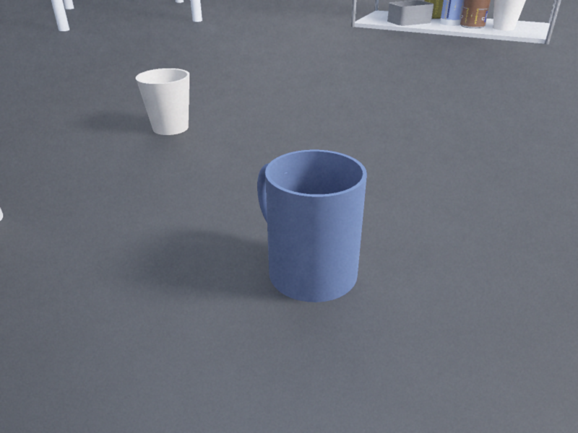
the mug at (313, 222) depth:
14.4 inches
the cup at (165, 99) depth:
26.7 inches
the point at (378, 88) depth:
35.3 inches
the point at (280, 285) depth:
16.4 inches
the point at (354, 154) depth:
25.8 inches
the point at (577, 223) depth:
20.0 inches
